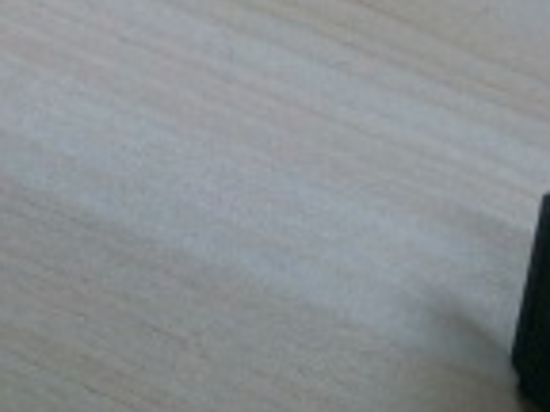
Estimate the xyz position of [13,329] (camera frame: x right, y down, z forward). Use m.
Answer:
(-0.031, 0.015, 0.097)

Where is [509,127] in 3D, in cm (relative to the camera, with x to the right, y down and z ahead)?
(3.1, -1.1, 12.5)

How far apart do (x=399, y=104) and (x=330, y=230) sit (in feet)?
0.07

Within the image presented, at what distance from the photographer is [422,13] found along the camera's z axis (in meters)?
0.13

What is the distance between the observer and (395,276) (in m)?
0.11

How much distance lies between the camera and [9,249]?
0.332 ft

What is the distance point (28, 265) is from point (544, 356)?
0.190ft

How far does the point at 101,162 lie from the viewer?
0.358 feet

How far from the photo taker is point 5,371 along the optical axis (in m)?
0.10

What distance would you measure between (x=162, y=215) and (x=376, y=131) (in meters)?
0.03

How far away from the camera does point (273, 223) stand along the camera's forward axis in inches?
4.37

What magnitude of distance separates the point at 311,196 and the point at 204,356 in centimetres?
2.7

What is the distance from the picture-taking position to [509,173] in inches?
4.80

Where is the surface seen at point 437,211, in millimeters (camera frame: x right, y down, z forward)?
(20, 1, 117)

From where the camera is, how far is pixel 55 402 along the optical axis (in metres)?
0.10

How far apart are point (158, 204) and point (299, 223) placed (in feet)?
0.06

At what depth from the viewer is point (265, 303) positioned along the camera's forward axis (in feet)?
0.35
